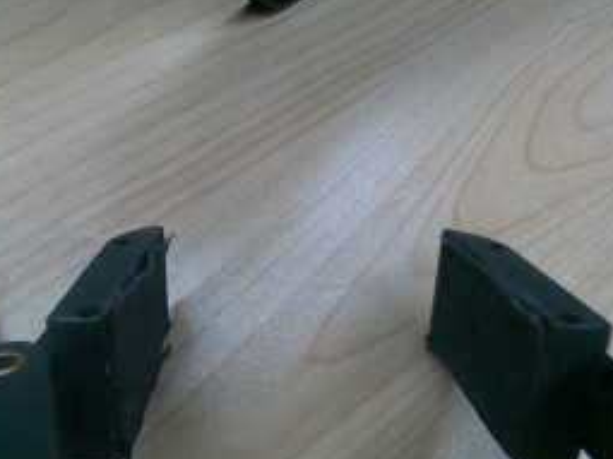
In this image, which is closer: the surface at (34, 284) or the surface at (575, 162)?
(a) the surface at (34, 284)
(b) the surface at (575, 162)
(a)
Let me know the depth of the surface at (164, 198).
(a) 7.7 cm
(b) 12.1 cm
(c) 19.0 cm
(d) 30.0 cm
(b)
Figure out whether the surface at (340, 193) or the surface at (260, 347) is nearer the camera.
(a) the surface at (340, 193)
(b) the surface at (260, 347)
(b)
